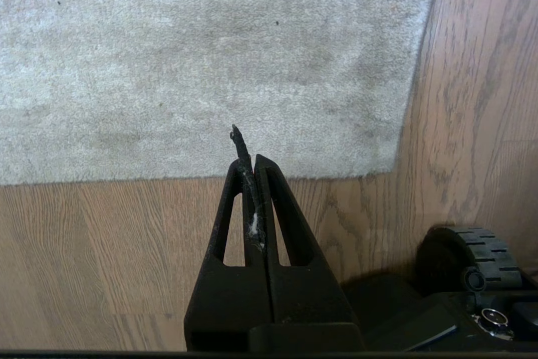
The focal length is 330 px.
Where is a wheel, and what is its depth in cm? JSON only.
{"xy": [457, 247], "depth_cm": 44.7}
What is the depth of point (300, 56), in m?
0.407
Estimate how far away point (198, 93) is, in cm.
42.8
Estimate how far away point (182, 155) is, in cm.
46.4
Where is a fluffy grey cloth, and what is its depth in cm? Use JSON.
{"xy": [70, 90], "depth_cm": 42.9}
